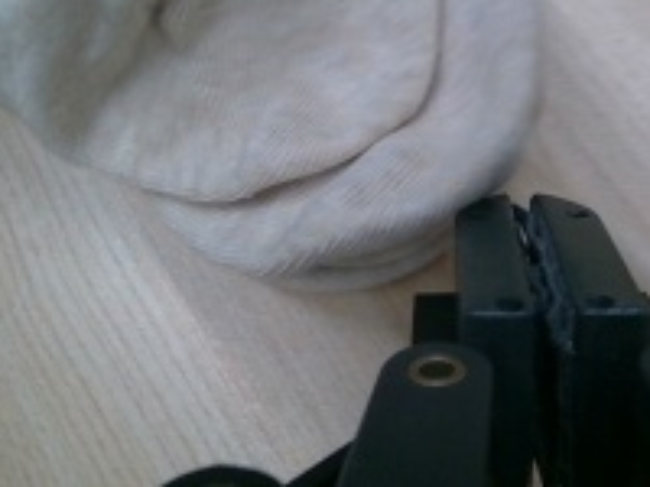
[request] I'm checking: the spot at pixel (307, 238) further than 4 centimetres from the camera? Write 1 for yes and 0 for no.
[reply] 1
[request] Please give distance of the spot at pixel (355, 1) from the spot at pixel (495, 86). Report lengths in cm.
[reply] Around 2.3 centimetres
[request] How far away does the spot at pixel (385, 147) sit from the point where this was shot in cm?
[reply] Around 9.1 centimetres
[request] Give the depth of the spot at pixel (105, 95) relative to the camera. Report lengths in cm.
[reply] Around 10.1 centimetres
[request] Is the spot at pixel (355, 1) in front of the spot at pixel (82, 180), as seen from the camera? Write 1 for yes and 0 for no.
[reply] 1
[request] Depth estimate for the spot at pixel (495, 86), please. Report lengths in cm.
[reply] Around 8.8 centimetres
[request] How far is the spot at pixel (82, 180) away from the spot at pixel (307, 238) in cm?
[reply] Around 7.0 centimetres
